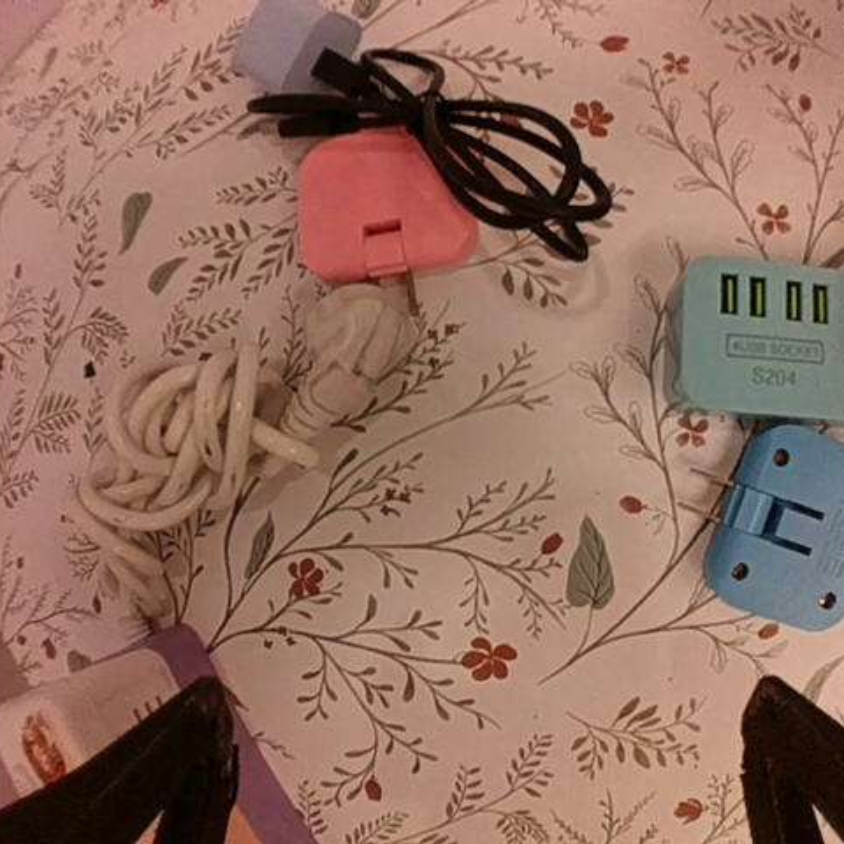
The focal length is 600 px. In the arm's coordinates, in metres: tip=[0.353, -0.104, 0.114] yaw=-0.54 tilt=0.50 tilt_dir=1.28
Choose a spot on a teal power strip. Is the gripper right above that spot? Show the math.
Teal power strip: pixel (785, 341)
Spot straight below the gripper: (530, 578)
Error right in the image ≈ 0.081 m
Error up in the image ≈ 0.079 m
Image right, in the arm's axes = (cos(yaw), sin(yaw)) = (cos(-0.54), sin(-0.54)) = (0.858, -0.514)
Image up, in the arm's axes = (-sin(yaw), cos(yaw)) = (0.514, 0.858)
Move = error right × image right + error up × image up = 0.081 × (0.858, -0.514) + 0.079 × (0.514, 0.858) = (0.110, 0.026) m
New position = tip + move = (0.353, -0.104) + (0.110, 0.026) = (0.463, -0.078) m
Distance to move = √(0.110² + 0.026²) = 0.113 m
Lined up (within 0.02 m)? 0.113 ≥ 0.02, so no
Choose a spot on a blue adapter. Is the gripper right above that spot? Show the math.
Blue adapter: pixel (804, 505)
Spot straight below the gripper: (530, 578)
Error right in the image ≈ 0.093 m
Error up in the image ≈ 0.027 m
Image right, in the arm's axes = (cos(yaw), sin(yaw)) = (cos(-0.54), sin(-0.54)) = (0.858, -0.514)
Image up, in the arm's axes = (-sin(yaw), cos(yaw)) = (0.514, 0.858)
Move = error right × image right + error up × image up = 0.093 × (0.858, -0.514) + 0.027 × (0.514, 0.858) = (0.094, -0.025) m
New position = tip + move = (0.353, -0.104) + (0.094, -0.025) = (0.447, -0.129) m
Distance to move = √(0.094² + (-0.025)²) = 0.097 m
Lined up (within 0.02 m)? 0.097 ≥ 0.02, so no
